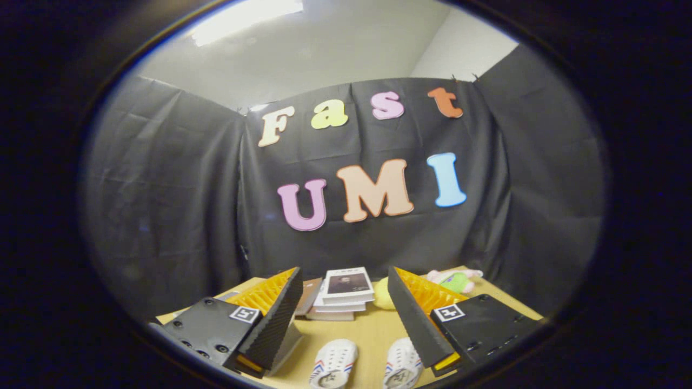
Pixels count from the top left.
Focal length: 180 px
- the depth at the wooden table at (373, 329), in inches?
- The depth is 15.2 inches.
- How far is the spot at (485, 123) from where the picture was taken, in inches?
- 34.8 inches, roughly.
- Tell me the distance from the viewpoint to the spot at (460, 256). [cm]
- That's 90.6 centimeters.
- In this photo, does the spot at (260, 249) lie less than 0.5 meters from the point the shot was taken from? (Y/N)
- N
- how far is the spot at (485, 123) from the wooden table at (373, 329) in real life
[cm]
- About 149.5 centimeters, straight-line.
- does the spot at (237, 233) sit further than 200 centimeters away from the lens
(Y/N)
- N
